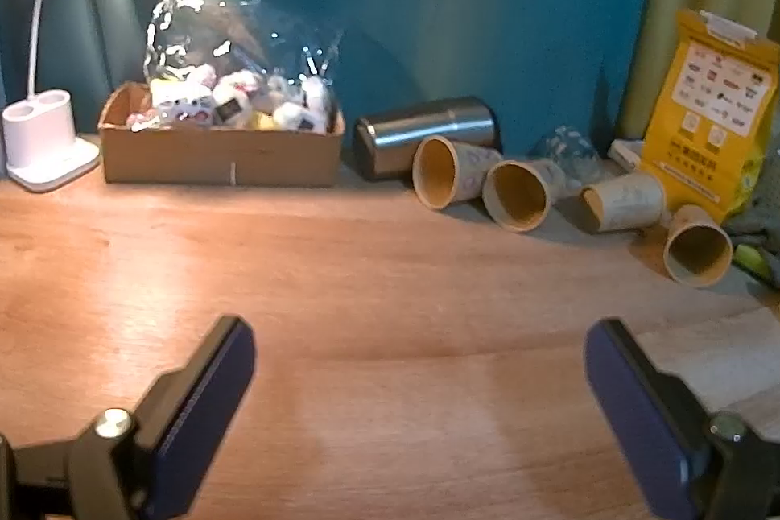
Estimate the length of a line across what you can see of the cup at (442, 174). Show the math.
Real size ≈ 7.9 cm
Edges: (413, 167), (483, 184)
Size in the image = √((483 - 413)² + (184 - 167)²) = 72 px
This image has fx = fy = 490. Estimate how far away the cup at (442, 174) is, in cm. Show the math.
Depth = focal length · real size / size in the image = 490 · 7.9 / 72 = 53.8 cm
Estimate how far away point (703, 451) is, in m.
0.066
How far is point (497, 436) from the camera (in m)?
0.280
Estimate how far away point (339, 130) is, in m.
0.503
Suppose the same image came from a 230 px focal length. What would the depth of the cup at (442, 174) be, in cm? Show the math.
Depth = focal length · real size / size in the image = 230 · 7.9 / 72 = 25.2 cm
